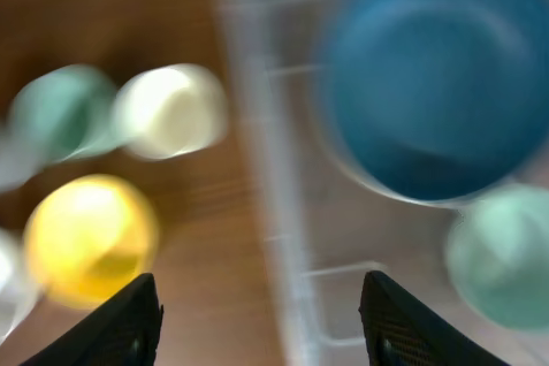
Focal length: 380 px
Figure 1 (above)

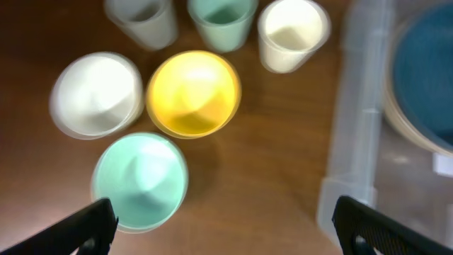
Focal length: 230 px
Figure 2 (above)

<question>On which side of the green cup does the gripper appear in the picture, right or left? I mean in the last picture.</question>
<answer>right</answer>
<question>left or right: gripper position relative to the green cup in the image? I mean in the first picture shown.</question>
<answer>left</answer>
